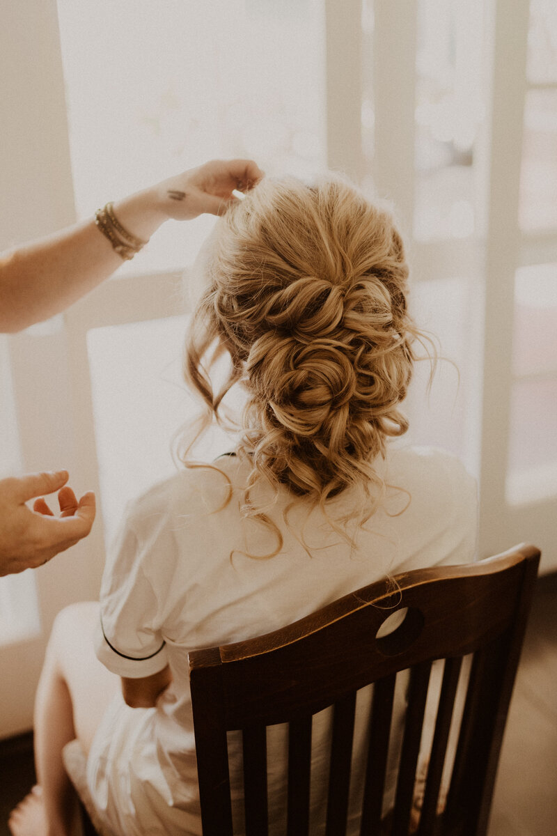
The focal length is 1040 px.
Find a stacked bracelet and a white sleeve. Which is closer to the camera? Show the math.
Stacked bracelet: pixel (117, 233), depth ≈ 109.2 cm
White sleeve: pixel (129, 614), depth ≈ 88.3 cm
Compare the depths: 88.3 < 109.2
Closer: white sleeve
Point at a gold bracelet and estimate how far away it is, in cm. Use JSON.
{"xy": [113, 237], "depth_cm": 109.3}
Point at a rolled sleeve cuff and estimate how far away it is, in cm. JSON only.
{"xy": [129, 660], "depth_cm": 90.6}
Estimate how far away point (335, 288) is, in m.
0.841
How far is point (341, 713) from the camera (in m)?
0.818
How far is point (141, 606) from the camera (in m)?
0.880
